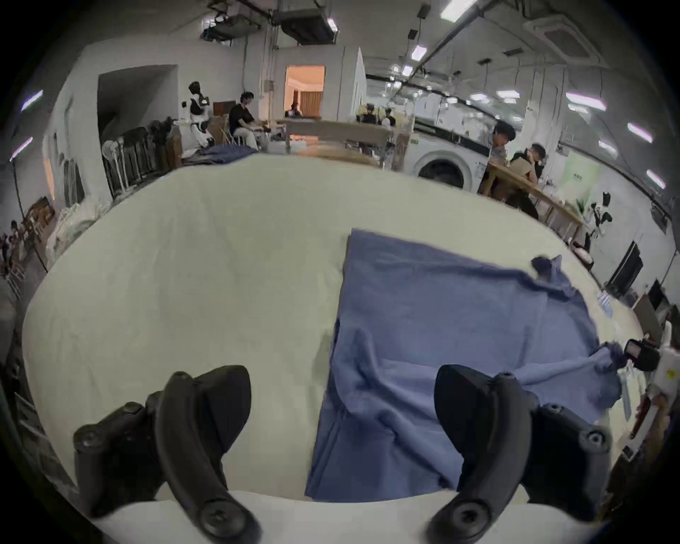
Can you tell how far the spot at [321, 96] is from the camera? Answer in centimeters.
431 cm
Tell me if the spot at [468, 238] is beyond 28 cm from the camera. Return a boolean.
true
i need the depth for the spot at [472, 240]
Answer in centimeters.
40 cm
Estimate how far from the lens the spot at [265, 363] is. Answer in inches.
6 in
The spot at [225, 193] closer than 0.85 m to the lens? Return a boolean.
true
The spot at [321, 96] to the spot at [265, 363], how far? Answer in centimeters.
661 cm
